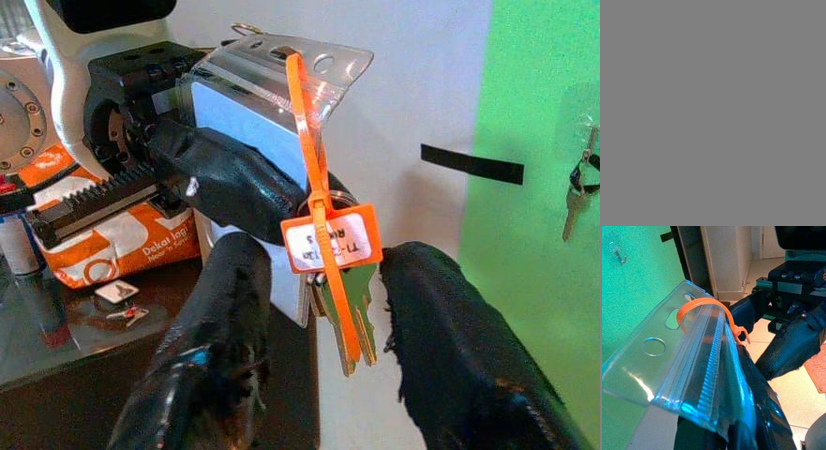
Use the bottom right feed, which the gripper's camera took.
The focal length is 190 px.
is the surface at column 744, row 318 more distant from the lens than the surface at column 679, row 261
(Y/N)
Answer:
N
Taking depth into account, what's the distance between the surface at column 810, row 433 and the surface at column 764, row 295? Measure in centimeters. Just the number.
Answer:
46.6
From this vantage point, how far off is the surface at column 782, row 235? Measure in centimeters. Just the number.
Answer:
14.2
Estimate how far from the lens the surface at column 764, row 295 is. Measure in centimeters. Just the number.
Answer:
17.0
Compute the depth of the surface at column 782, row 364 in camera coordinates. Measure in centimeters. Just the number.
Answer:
10.7
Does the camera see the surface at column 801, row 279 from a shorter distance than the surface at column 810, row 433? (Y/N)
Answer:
Y
